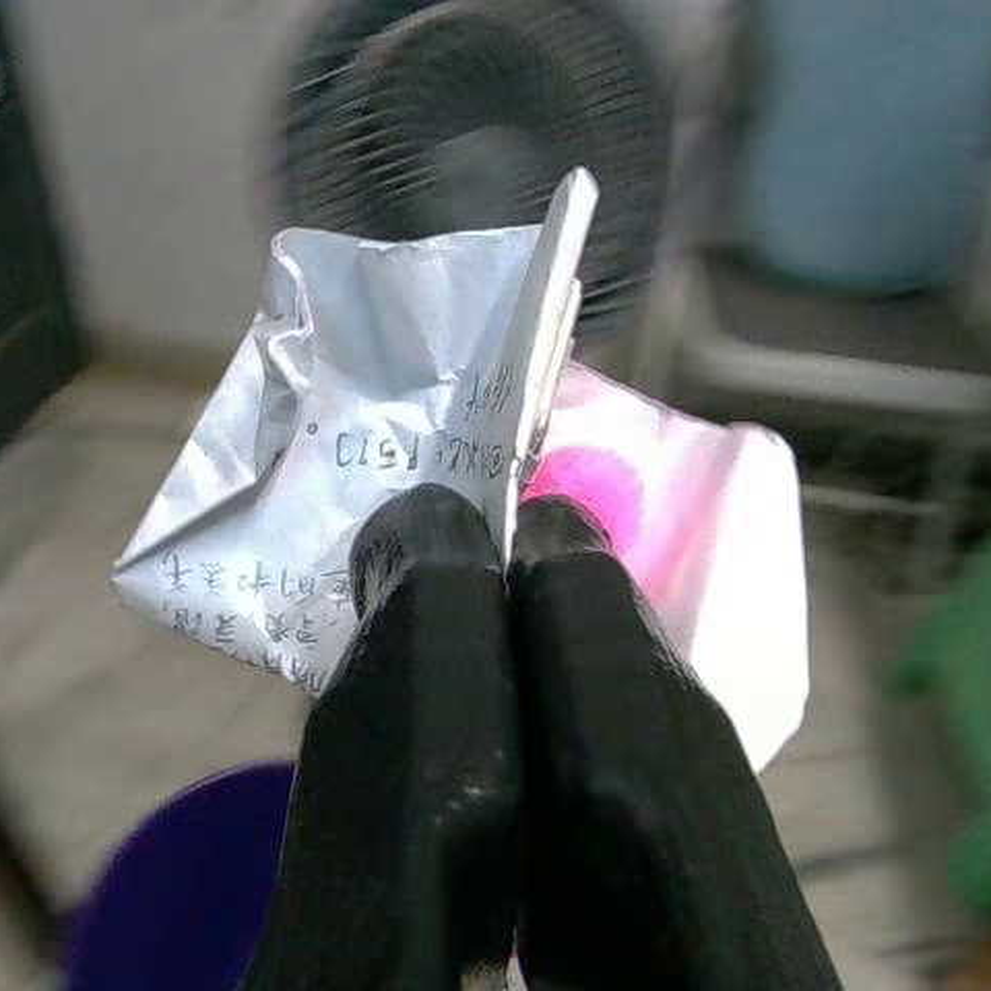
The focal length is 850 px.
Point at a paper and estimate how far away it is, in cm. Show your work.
Pixel: (399, 366)
Opposite edges: (260, 664), (470, 231)
Size in the image = sqrt((470 - 260)^2 + (664 - 231)^2) = 481 px
Real size: about 7.0 cm
Distance = focal length * real size / size in the image = 850 * 7.0 / 481 = 12.4 cm
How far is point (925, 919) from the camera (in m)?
0.844
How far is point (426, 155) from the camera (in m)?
0.508
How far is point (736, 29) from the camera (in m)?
1.028
